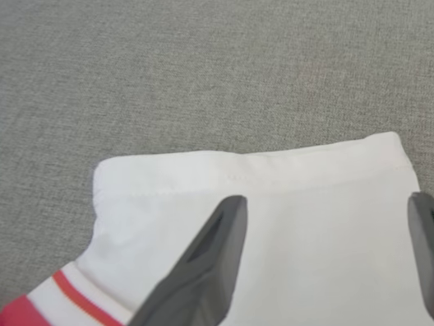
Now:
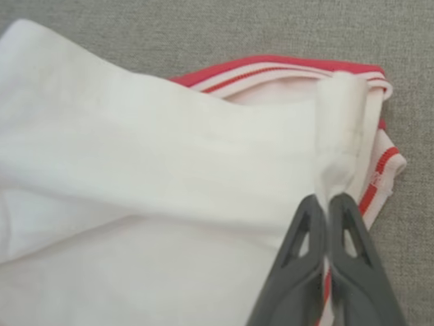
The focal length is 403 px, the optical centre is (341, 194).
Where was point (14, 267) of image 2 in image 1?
out of view
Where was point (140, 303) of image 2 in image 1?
out of view
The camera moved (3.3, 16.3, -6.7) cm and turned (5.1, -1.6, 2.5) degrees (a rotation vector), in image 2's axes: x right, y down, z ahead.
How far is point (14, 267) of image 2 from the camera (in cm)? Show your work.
In image 1: out of view, so can't triangulate
Depth by eye ≈ 14.0 cm
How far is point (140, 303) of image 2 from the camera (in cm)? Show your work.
In image 1: out of view, so can't triangulate
Depth by eye ≈ 13.6 cm
